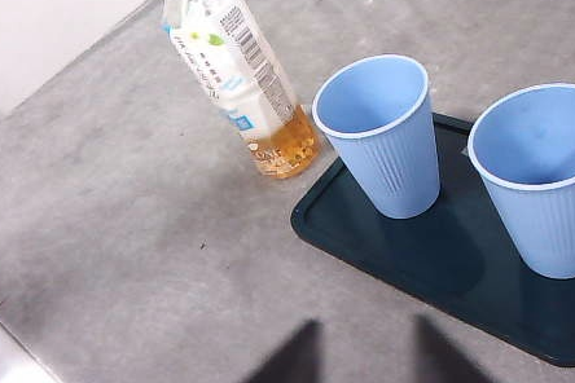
At full length, the blue cup at (x=372, y=108) measures close to 11.9 centimetres.
The blue cup at (x=372, y=108) is roughly 7.1 centimetres across.
